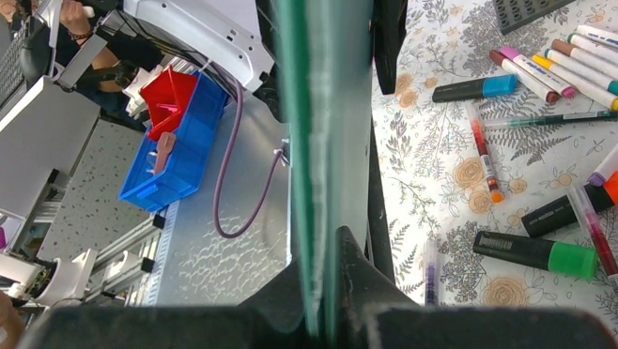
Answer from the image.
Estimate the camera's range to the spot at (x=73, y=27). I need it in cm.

The distance from the camera to the spot at (x=73, y=27) is 73.6 centimeters.

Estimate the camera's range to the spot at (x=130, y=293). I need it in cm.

The distance from the camera to the spot at (x=130, y=293) is 85.7 centimeters.

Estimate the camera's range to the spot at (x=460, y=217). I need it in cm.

The distance from the camera to the spot at (x=460, y=217) is 42.8 centimeters.

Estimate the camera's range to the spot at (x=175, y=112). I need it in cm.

The distance from the camera to the spot at (x=175, y=112) is 101.5 centimeters.

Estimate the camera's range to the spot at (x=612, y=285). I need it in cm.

The distance from the camera to the spot at (x=612, y=285) is 29.4 centimeters.

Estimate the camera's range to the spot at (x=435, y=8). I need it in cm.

The distance from the camera to the spot at (x=435, y=8) is 64.7 centimeters.

